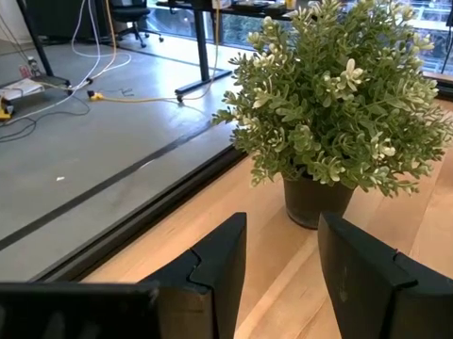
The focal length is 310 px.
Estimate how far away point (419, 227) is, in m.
0.331
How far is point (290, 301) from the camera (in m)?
0.259
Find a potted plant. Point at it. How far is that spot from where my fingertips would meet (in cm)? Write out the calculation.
Where the fingertips would meet: pixel (285, 225), depth ≈ 11.0 cm
Potted plant: pixel (344, 128), depth ≈ 22.6 cm
Ahead = object depth - fingertip depth = 22.6 - 11.0 = 11.6 cm
Right of the fingertips ≈ 5.5 cm
Down from the fingertips ≈ -5.2 cm
Distance = √(ahead² + right² + down²) = √(11.6² + 5.5² + (-5.2)²) = 13.9 cm
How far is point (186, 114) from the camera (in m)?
2.427
